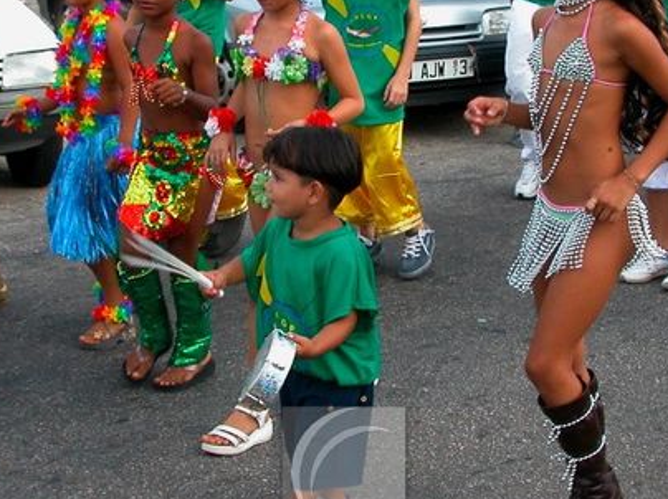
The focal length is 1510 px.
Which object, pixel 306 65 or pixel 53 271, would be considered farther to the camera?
pixel 53 271

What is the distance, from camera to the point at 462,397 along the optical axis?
5.47 m

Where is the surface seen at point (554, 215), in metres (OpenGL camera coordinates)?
(0.61, 0.09, -4.15)

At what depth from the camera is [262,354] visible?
388 cm

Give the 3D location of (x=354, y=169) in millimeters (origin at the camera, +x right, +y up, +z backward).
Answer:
(57, 220, -4127)

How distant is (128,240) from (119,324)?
90 centimetres

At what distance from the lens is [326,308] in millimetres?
4079

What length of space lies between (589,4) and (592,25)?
64mm

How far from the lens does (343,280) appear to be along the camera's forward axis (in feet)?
13.4

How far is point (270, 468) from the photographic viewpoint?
4.89 metres

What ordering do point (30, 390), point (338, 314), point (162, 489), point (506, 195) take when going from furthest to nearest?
1. point (506, 195)
2. point (30, 390)
3. point (162, 489)
4. point (338, 314)

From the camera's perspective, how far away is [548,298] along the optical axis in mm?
4117

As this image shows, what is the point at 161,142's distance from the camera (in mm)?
5470

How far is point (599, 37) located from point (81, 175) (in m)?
2.35

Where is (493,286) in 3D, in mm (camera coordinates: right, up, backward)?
(716, -167, -6768)

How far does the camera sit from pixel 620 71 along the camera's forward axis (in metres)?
4.04

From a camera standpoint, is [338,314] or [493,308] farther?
[493,308]

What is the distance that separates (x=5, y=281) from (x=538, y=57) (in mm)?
3514

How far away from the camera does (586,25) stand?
406 cm

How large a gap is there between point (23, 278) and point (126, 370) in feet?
5.12

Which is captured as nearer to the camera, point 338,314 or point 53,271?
point 338,314

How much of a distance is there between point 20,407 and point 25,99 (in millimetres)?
1153

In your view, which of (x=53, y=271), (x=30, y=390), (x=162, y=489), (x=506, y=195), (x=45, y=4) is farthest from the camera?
(x=45, y=4)
